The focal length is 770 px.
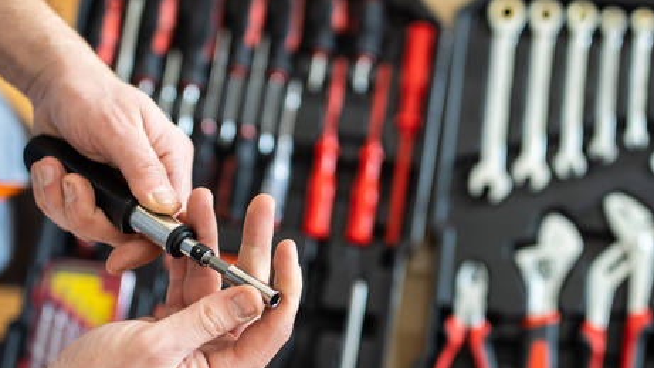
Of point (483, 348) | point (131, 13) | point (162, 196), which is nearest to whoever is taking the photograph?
point (162, 196)

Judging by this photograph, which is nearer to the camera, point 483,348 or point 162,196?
point 162,196

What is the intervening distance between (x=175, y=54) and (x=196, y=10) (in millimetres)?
65

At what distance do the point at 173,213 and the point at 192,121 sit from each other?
1.36 ft

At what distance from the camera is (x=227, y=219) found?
3.12 feet

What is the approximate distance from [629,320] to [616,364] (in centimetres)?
6

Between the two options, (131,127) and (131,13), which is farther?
(131,13)

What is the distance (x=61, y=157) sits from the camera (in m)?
0.64

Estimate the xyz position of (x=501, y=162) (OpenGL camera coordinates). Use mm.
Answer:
(218, 26, -960)

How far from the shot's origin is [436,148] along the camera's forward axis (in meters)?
0.98

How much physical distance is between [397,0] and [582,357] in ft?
1.65

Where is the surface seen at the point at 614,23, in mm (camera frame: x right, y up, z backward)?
(370, 205, -993)

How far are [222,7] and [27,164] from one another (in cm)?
44

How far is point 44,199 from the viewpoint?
0.65 meters

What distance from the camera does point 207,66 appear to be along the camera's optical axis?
1.03m

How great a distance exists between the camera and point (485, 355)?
2.91 ft

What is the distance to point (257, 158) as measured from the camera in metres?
0.98

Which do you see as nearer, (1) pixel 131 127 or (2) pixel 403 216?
(1) pixel 131 127

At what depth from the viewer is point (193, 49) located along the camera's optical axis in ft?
3.35

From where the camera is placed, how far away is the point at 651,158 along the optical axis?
0.95m

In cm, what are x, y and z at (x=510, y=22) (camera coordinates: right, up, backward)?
(24, 21, -100)

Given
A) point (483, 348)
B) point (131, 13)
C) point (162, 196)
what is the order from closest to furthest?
point (162, 196), point (483, 348), point (131, 13)

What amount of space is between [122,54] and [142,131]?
1.42 ft
